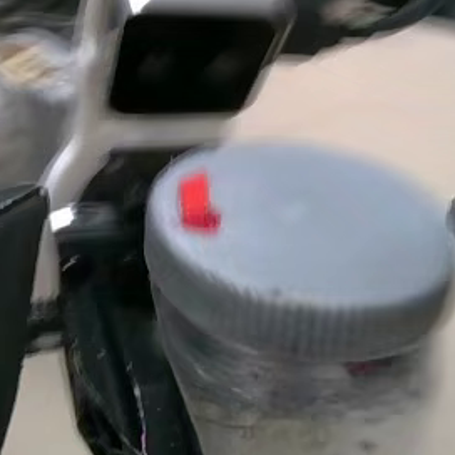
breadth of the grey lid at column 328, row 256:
4.6 cm
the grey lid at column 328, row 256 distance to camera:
9.5 cm
